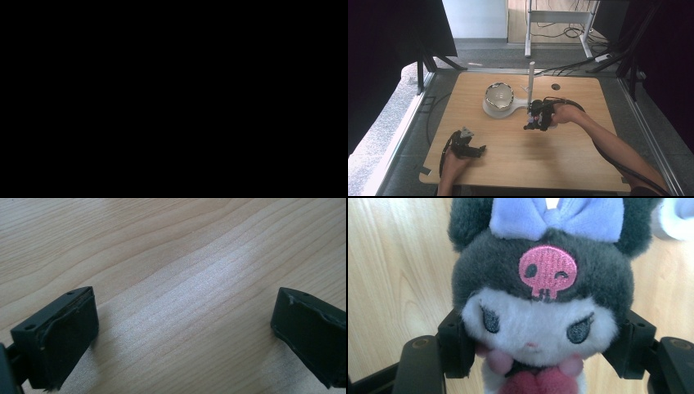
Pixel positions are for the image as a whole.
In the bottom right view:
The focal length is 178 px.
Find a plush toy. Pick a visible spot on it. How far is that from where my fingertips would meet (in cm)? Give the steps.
Where the fingertips would meet: pixel (534, 305), depth ≈ 11.2 cm
Plush toy: pixel (540, 280), depth ≈ 5.8 cm
Forward = object depth - fingertip depth = 5.8 - 11.2 = -5.4 cm
Right of the fingertips ≈ -0.2 cm
Down from the fingertips ≈ -1.2 cm
Straight-line distance = sqrt(forward^2 + right^2 + down^2) = sqrt((-5.4)^2 + (-0.2)^2 + (-1.2)^2) = 5.5 cm
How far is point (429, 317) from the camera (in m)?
0.20
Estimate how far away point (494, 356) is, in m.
0.07
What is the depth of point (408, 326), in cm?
19.8
